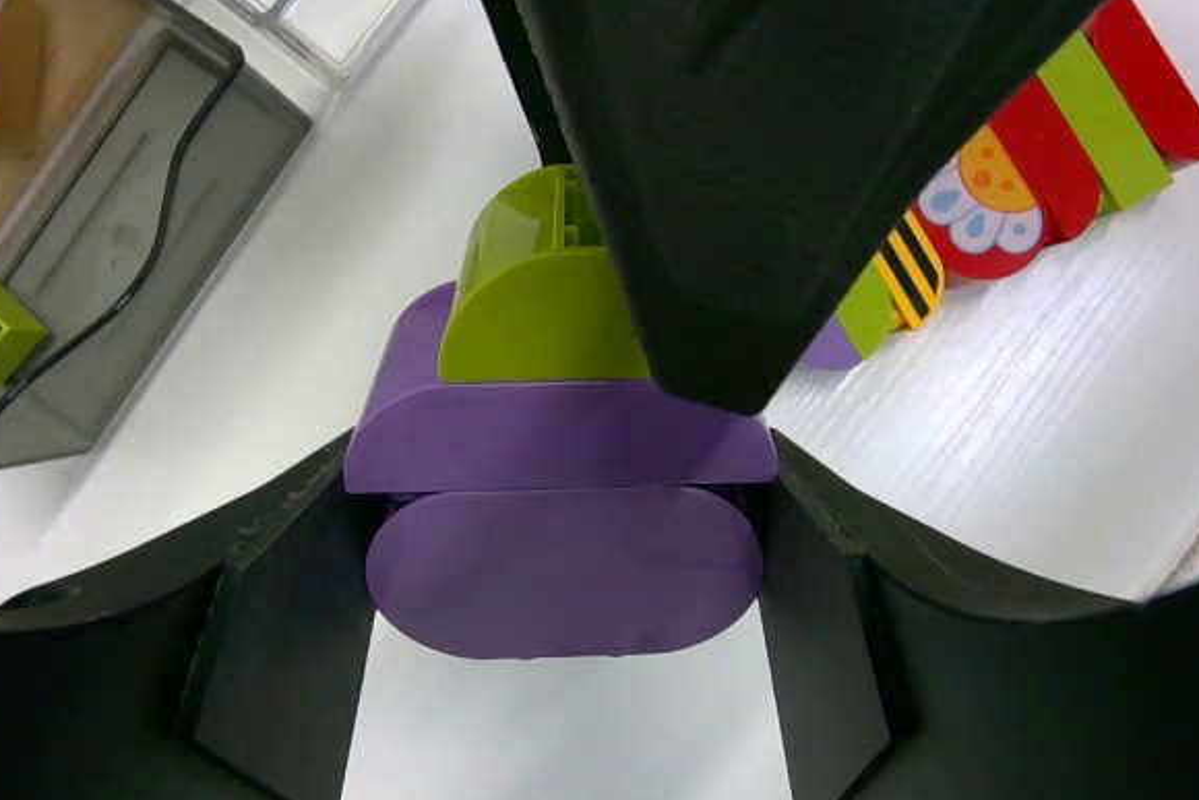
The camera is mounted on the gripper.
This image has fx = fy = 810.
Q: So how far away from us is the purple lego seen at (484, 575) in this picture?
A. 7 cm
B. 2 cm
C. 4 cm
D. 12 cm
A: D
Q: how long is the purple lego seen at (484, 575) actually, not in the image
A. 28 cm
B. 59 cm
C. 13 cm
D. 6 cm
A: D
